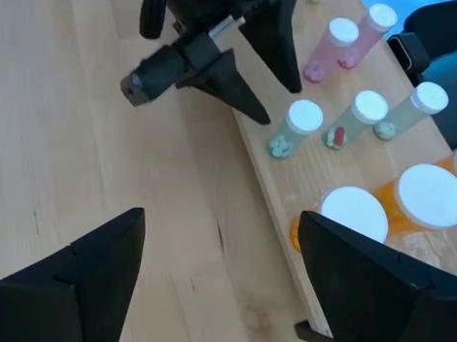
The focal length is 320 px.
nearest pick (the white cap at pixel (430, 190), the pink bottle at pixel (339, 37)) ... white cap
